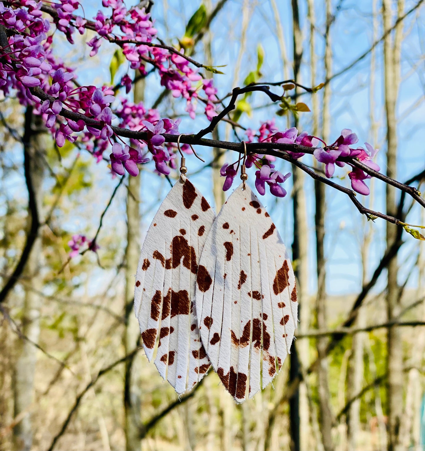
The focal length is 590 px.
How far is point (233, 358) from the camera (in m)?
0.205
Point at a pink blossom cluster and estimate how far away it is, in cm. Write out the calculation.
Pixel: (318, 153)
Edge pixels: (221, 168), (375, 154)
Span in the image = sqrt((375 - 221)^2 + (168 - 154)^2) = 155 px
Actual span ≈ 5.1 cm
Depth = focal length * actual span / span in the image = 590 * 5.1 / 155 = 19.4 cm
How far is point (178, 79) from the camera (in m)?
0.270
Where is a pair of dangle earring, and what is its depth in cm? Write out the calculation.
Pixel: (226, 297)
Edge pixels: (235, 400), (242, 142)
Span in the image = sqrt((242 - 235)^2 + (400 - 142)^2) = 258 px
Actual span ≈ 8.9 cm
Depth = focal length * actual span / span in the image = 590 * 8.9 / 258 = 20.4 cm
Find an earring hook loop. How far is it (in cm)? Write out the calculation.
Pixel: (243, 167)
Edge pixels: (243, 141), (243, 189)
Span in the image = 189 - 141 = 48 px
Actual span ≈ 1.7 cm
Depth = focal length * actual span / span in the image = 590 * 1.7 / 48 = 20.9 cm
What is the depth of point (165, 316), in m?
0.205
